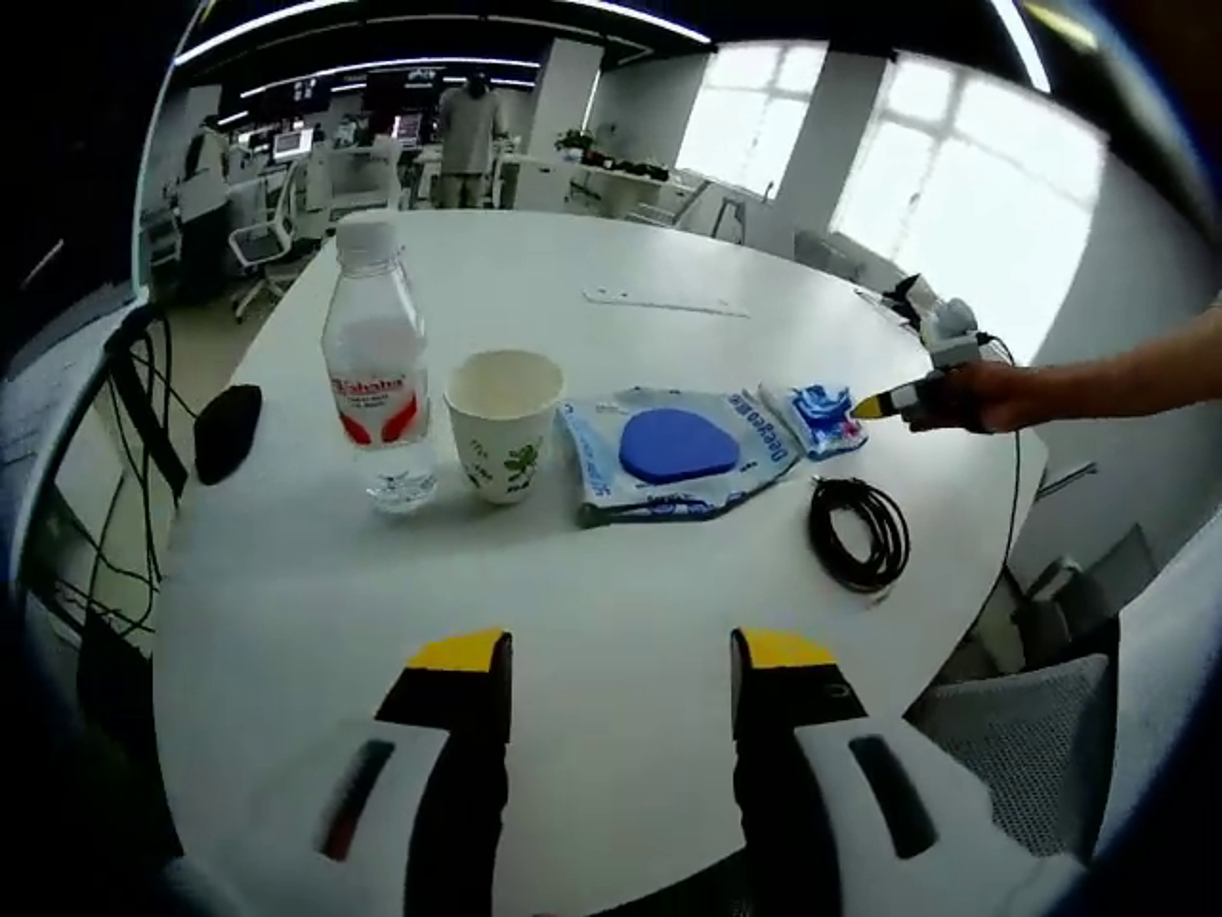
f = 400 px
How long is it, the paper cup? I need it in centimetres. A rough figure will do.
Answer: ~9 centimetres
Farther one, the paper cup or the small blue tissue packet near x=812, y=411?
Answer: the small blue tissue packet
